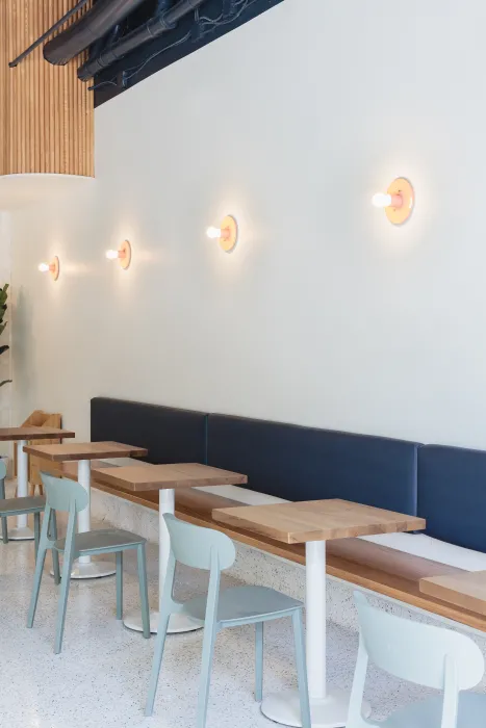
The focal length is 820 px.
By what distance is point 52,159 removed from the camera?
6.49 m

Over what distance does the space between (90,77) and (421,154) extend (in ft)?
12.2

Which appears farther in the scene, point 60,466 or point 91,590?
point 60,466

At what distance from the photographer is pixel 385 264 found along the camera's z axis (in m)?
3.78

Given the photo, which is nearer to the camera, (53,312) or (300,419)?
(300,419)

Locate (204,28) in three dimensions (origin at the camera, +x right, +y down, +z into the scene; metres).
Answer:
(-0.24, -2.11, 5.13)

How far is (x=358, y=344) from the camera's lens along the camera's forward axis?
13.0 feet

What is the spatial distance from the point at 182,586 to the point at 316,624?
1.63 m

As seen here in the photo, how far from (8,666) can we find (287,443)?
1731 mm

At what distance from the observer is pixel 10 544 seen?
547cm

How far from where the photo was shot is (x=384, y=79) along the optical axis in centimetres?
375

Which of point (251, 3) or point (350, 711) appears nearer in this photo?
point (350, 711)

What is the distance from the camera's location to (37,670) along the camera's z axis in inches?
130

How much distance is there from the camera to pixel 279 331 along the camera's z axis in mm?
4535

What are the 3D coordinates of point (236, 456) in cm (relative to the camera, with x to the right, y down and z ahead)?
(-4, 53, 473)

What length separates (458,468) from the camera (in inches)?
129

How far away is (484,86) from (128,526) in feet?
12.5

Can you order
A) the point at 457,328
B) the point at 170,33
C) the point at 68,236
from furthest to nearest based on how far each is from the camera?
the point at 68,236 → the point at 170,33 → the point at 457,328

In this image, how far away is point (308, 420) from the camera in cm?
432

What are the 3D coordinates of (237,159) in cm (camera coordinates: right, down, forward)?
(-3, -122, 486)

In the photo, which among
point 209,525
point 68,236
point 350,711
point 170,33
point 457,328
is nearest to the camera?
point 350,711

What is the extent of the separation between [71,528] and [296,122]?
2.38m

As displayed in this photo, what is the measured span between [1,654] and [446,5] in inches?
131
